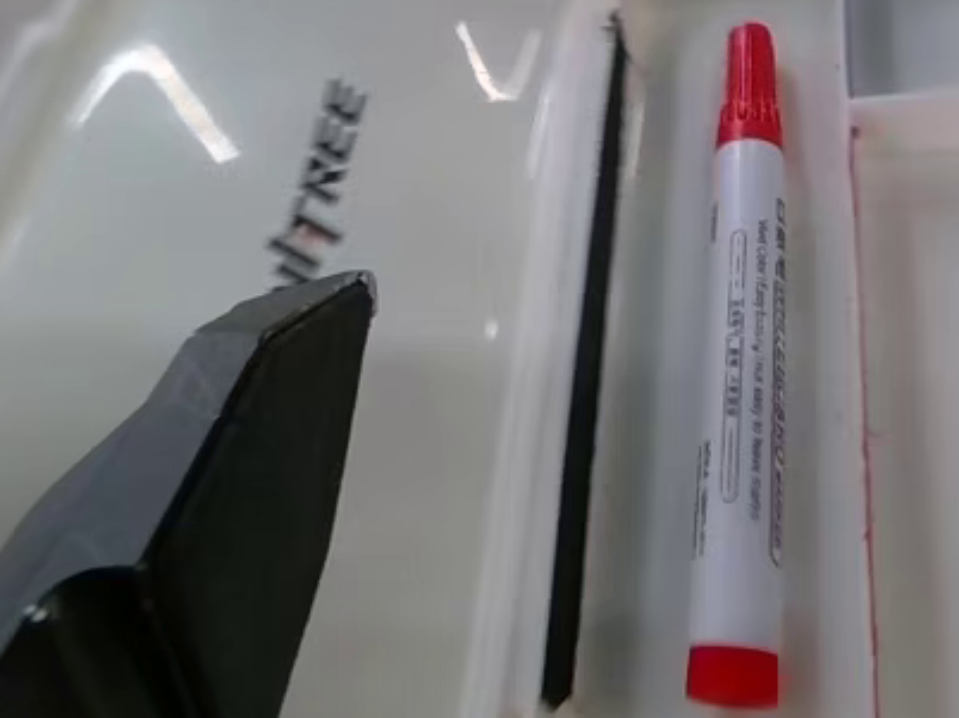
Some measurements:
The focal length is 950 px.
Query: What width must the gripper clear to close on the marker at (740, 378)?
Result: 1.3 cm
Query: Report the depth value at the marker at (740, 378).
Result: 16.7 cm
